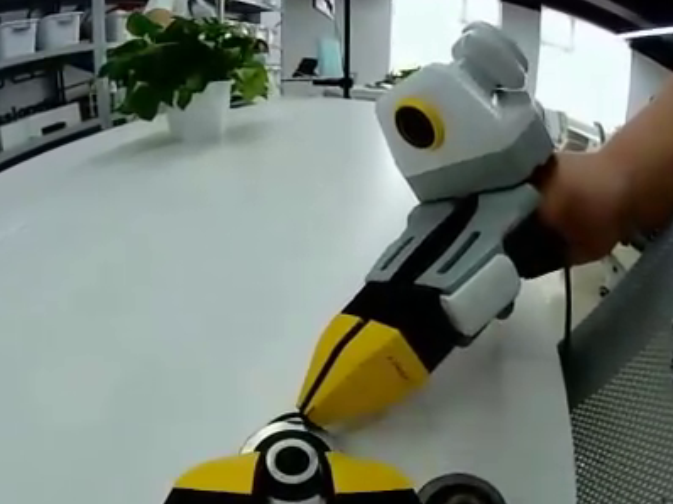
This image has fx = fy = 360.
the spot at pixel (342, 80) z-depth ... 188.6 cm
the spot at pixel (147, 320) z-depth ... 20.4 cm
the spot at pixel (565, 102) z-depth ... 417.2 cm
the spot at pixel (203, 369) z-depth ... 17.4 cm
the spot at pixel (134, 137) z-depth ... 80.1 cm
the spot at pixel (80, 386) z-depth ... 14.9 cm
